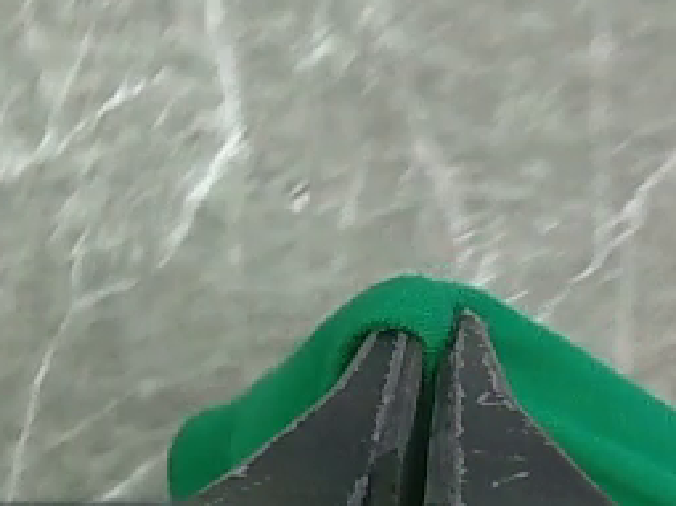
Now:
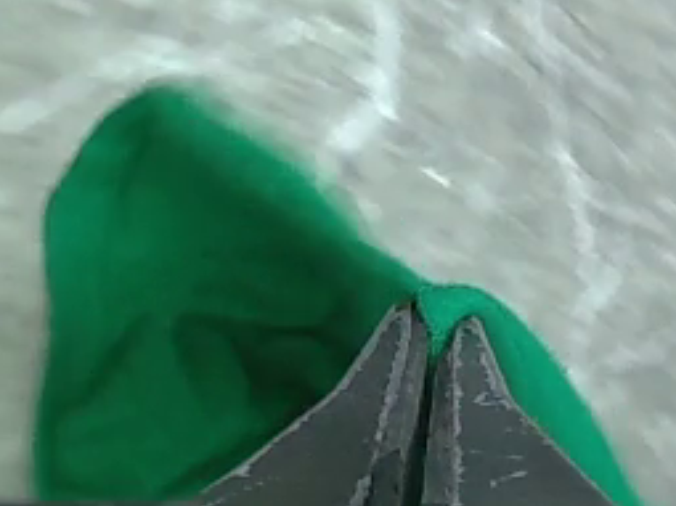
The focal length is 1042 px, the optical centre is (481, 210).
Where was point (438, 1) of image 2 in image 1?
[271, 20]
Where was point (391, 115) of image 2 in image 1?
[241, 153]
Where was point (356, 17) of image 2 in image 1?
[191, 60]
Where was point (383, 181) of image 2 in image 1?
[244, 223]
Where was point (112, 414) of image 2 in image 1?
out of view
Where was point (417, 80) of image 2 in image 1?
[262, 110]
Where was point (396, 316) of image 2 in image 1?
on the gripper
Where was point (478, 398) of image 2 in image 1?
on the gripper
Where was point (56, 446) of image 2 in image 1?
out of view
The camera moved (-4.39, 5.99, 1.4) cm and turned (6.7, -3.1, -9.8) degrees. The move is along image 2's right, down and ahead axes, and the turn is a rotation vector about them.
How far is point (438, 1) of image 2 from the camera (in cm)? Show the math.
Same point in image 1: (271, 20)
Lens distortion: small
With the camera's turn undone = (271, 20) rotated by (-6.7, 3.1, 9.8) degrees = (356, 117)
Disparity in y = 117 - 1 = 116 px
Pixels from centre = 117 - 210 = -93 px
Depth = (focal length * move down - pixels from centre * move ahead) / disparity = (1042 * 5.99 - (-93) * 1.4) / 116 = (6241.58 - (-130.2)) / 116 = 6371.78 / 116 = 54.9 cm
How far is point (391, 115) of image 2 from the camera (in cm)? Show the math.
Same point in image 1: (241, 153)
Lens distortion: small
With the camera's turn undone = (241, 153) rotated by (-6.7, 3.1, 9.8) degrees = (302, 240)
Disparity in y = 240 - 115 = 125 px
Pixels from centre = 240 - 210 = 30 px
Depth = (focal length * move down - pixels from centre * move ahead) / disparity = (1042 * 5.99 - 30 * 1.4) / 125 = (6241.58 - 42) / 125 = 6199.58 / 125 = 49.6 cm
